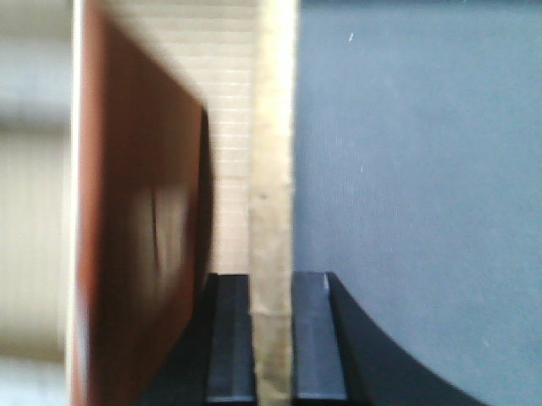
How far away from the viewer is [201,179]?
0.815ft

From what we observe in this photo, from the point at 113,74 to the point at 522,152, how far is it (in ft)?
1.532

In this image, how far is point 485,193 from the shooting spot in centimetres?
51.0

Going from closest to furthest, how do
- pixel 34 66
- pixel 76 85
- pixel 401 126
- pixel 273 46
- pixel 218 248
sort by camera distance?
pixel 273 46, pixel 76 85, pixel 34 66, pixel 218 248, pixel 401 126

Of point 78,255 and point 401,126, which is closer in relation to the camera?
point 78,255

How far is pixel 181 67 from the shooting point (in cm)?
26.1

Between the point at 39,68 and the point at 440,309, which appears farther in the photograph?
the point at 440,309

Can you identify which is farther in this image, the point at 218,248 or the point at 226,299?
the point at 218,248

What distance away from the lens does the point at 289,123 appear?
82mm

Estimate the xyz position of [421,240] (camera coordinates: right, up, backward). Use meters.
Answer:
(0.174, -0.060, -0.489)

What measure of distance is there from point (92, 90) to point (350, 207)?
42.0cm

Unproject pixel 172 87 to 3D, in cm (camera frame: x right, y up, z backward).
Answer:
(-4.2, 4.4, -17.9)

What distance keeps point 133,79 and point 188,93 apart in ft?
0.233

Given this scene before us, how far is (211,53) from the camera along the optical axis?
0.262m

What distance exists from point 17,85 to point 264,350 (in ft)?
0.704

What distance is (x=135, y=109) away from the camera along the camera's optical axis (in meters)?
0.140

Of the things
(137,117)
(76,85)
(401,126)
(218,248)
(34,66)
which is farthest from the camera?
(401,126)

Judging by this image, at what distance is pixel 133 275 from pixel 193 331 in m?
0.060

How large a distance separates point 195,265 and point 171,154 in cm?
8.1

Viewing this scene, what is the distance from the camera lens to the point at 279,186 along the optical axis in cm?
8.1

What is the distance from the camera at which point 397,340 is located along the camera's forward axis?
0.432 m

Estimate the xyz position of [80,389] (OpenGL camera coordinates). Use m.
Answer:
(-0.050, -0.053, -0.112)

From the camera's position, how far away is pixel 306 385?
77 mm
